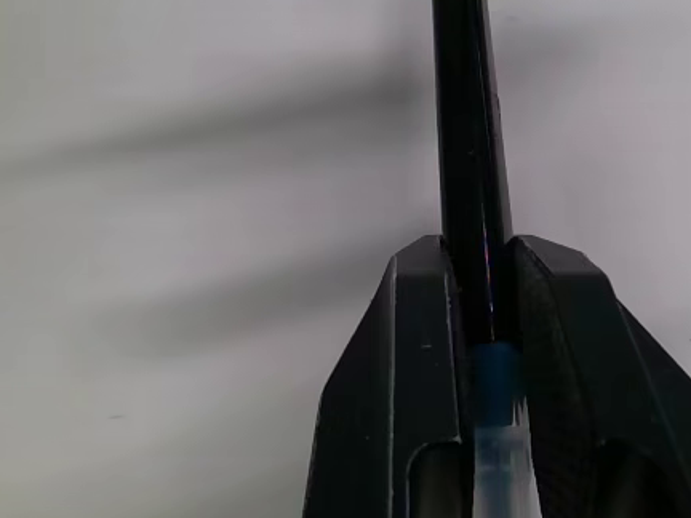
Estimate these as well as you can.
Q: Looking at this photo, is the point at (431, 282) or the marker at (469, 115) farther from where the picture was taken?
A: the marker at (469, 115)
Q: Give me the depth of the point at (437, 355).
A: 2.6 in
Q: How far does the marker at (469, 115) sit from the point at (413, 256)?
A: 1.2 in
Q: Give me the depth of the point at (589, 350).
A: 2.6 in
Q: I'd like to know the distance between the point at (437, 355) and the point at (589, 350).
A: 0.6 in
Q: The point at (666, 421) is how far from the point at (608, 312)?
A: 0.5 in
